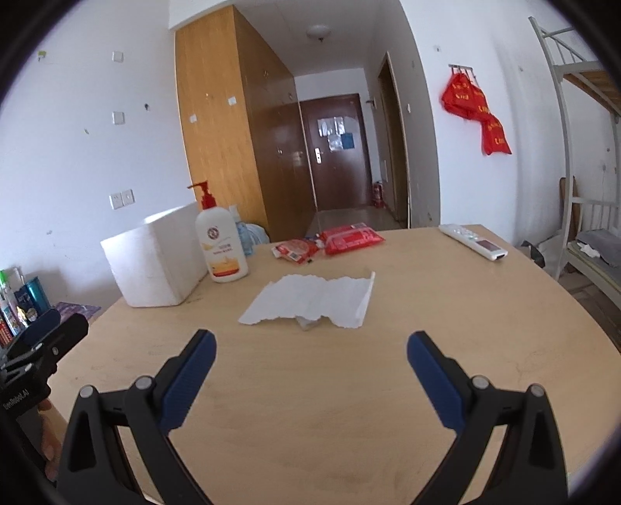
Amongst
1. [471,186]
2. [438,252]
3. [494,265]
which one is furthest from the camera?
[471,186]

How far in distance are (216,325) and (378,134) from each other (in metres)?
3.764

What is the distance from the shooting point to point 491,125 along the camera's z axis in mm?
1012

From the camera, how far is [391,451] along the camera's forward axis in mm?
128

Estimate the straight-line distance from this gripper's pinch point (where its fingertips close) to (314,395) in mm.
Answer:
104

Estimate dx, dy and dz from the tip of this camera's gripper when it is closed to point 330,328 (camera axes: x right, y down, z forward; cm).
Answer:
(2.1, 4.0, 14.8)

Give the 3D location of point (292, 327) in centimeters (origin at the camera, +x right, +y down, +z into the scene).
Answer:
(-2.3, 7.9, 29.1)

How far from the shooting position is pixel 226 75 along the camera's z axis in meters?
1.264

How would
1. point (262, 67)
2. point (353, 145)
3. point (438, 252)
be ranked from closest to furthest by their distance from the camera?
point (438, 252)
point (262, 67)
point (353, 145)

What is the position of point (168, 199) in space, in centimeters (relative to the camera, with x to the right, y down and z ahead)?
(-99.8, -45.4, 140.7)

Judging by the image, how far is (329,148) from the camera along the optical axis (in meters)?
3.643

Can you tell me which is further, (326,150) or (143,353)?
(326,150)

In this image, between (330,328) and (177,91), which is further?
(177,91)

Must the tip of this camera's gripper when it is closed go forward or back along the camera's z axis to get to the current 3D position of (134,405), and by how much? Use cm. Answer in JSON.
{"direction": "back", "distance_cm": 8.0}

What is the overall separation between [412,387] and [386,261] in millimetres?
263

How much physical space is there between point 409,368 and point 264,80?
8.106ft

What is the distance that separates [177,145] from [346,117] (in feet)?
9.596

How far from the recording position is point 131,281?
370mm

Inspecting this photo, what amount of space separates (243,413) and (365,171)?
406.4cm

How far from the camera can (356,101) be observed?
321.6cm

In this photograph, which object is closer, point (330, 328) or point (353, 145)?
point (330, 328)

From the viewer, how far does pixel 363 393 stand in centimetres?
18.5

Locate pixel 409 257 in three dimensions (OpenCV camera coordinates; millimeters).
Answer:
(179, -14, 409)

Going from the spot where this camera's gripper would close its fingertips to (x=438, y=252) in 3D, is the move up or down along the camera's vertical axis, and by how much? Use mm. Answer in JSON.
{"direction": "up", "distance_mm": 60}

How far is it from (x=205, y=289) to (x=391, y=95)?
117.26 inches

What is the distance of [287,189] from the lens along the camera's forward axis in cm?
234.9

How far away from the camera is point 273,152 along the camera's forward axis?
1949 millimetres
